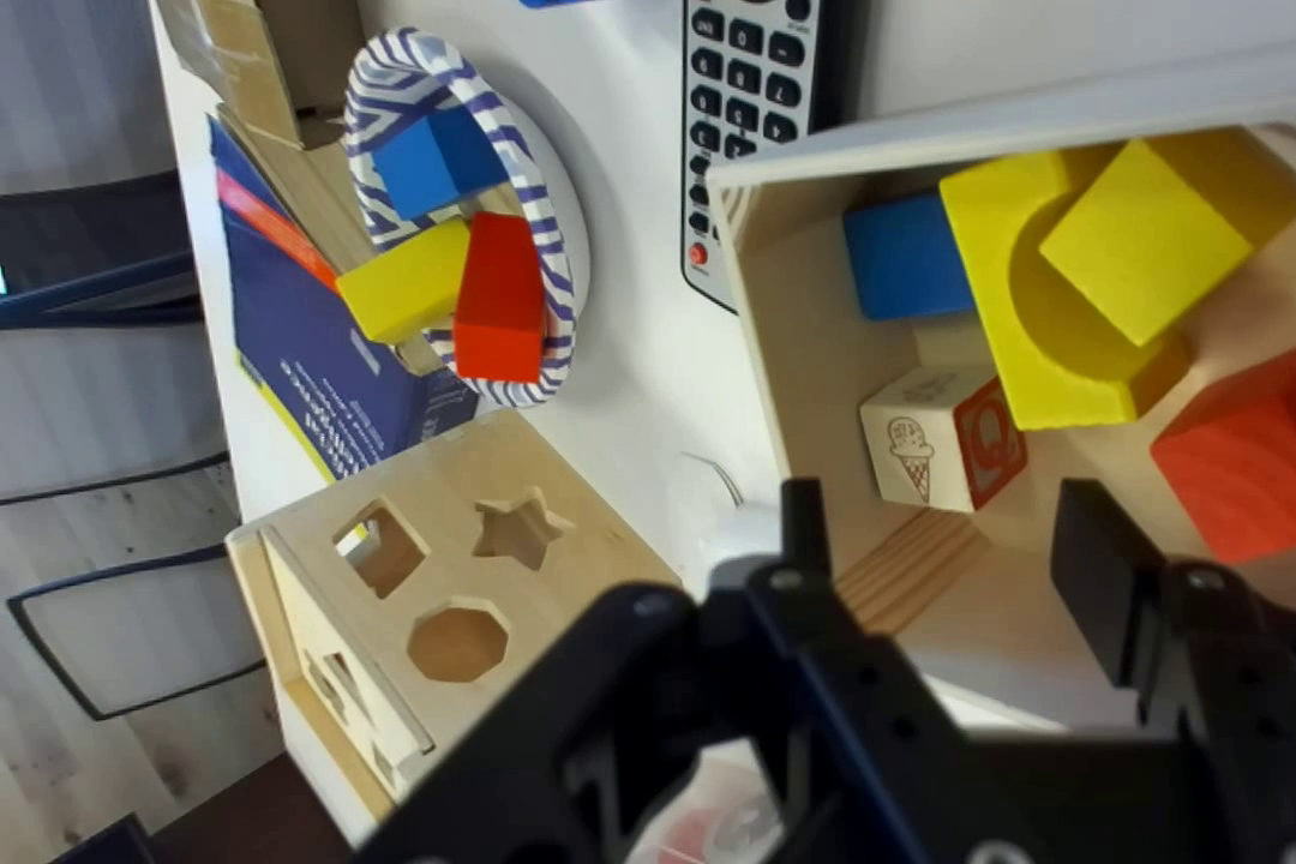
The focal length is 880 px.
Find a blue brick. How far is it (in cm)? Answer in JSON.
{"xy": [909, 271], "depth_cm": 22.3}
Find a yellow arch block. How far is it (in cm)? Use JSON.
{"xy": [1080, 376], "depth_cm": 19.1}
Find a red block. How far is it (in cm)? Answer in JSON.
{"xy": [1255, 451], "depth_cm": 17.8}
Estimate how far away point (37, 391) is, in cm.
123.3
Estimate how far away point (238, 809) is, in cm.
192.5
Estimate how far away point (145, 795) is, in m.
2.542
